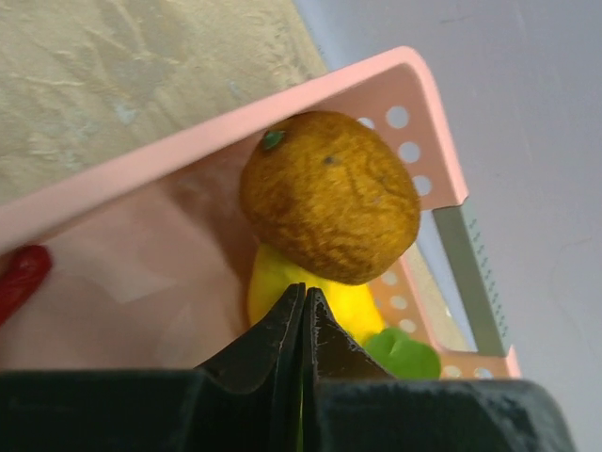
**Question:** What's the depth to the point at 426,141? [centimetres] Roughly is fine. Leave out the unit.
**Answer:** 15

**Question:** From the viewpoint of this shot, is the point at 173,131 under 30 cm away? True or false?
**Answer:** True

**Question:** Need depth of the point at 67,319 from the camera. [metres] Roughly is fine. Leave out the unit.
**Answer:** 0.13

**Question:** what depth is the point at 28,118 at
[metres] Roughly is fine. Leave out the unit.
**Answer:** 0.13

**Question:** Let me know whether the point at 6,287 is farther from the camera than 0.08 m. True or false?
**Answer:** True

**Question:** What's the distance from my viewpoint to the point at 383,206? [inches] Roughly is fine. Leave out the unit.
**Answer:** 5

